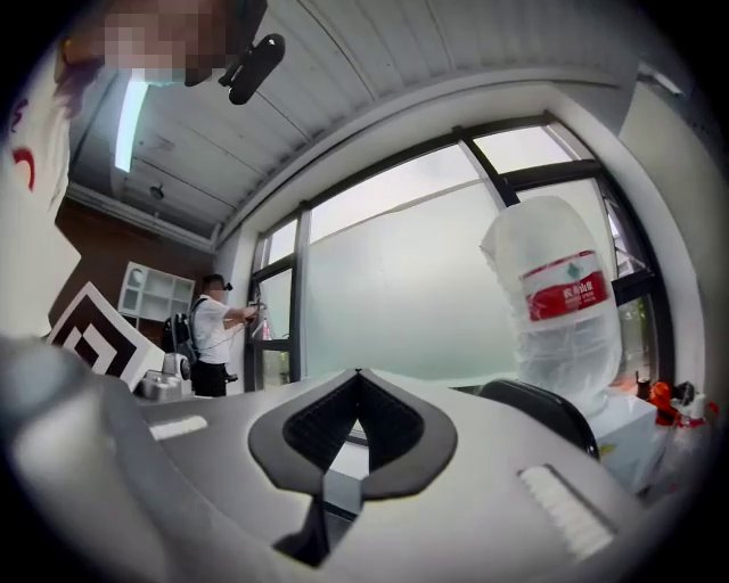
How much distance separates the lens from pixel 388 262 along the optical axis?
1118 millimetres

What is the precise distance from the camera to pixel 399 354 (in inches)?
37.81

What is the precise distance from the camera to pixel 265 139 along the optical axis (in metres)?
1.21

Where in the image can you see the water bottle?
(564, 308)

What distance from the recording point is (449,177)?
102.4 centimetres

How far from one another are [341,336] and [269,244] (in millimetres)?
1746

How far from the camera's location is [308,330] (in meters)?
1.38

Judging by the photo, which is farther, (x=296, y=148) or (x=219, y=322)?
(x=296, y=148)

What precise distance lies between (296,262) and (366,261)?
0.68m

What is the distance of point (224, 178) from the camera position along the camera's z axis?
148.1 centimetres

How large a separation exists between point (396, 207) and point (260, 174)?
1.60 m

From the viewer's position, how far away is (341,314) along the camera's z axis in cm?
123.5

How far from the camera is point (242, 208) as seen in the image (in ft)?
6.00

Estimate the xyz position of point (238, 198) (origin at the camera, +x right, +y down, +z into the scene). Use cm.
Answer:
(-159.7, -115.3, 183.1)

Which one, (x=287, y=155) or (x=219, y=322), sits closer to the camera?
(x=219, y=322)

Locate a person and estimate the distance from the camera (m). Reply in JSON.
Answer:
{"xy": [211, 336], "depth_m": 1.084}

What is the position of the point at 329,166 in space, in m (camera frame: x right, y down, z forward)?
(-0.277, -1.078, 1.352)

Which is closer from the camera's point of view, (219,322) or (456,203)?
(456,203)

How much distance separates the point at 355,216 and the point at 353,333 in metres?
0.93
